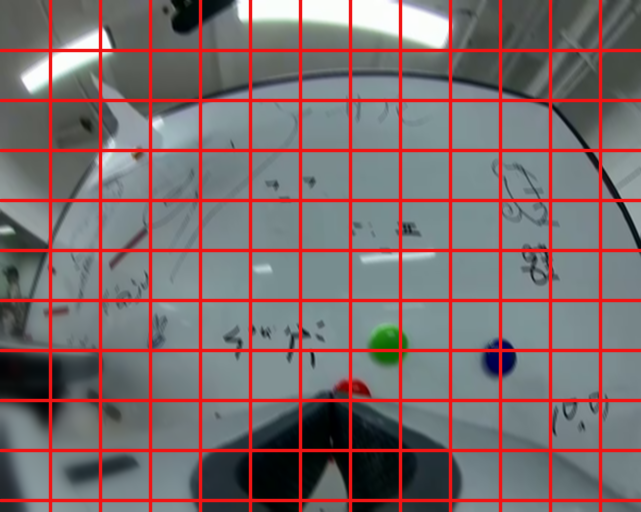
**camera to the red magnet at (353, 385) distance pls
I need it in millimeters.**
148

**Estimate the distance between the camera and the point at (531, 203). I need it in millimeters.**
196

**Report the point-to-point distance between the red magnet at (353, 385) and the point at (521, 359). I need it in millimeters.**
147

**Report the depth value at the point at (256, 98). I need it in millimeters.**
385

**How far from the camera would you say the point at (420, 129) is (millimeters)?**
273

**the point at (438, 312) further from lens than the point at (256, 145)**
No

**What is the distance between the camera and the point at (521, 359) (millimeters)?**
132

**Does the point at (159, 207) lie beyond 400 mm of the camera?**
No

